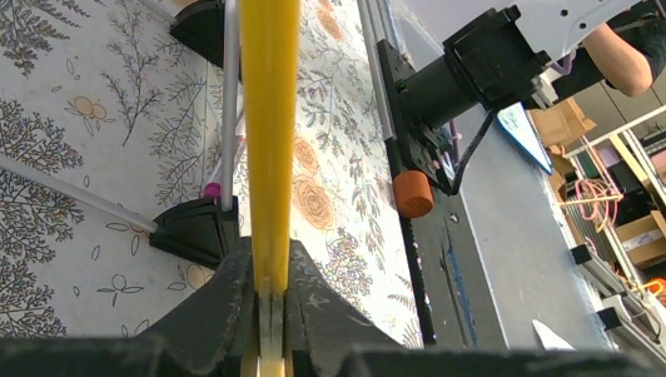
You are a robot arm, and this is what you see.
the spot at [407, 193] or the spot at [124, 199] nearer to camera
spot at [124, 199]
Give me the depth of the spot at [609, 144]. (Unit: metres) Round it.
4.20
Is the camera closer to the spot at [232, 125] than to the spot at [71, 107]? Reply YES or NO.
NO
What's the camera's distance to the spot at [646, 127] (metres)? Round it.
4.11
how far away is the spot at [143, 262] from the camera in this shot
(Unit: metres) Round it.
0.22
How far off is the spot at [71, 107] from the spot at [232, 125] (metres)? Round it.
0.09
